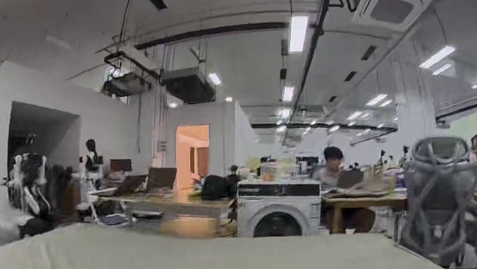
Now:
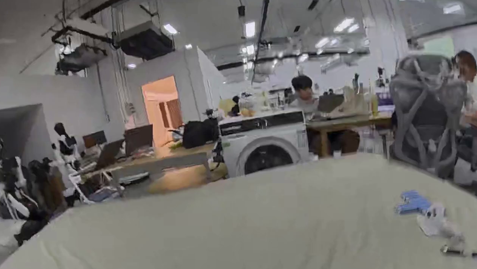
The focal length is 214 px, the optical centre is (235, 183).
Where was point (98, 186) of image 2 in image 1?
[112, 211]
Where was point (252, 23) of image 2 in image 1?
[291, 88]
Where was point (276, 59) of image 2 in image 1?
[308, 126]
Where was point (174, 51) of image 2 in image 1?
[214, 102]
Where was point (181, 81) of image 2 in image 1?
[215, 131]
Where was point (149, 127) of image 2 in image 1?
[174, 170]
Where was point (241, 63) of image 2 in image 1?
[274, 125]
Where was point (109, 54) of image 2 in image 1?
[153, 89]
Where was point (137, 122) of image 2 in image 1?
[165, 161]
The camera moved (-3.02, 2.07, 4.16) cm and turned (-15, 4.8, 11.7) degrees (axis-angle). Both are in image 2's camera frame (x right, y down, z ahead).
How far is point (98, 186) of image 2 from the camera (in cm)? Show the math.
In image 1: (112, 211)
Lens distortion: too large to triangulate
Estimated depth ≈ 350.7 cm
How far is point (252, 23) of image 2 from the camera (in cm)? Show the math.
In image 1: (291, 88)
Lens distortion: too large to triangulate
Estimated depth ≈ 553.5 cm
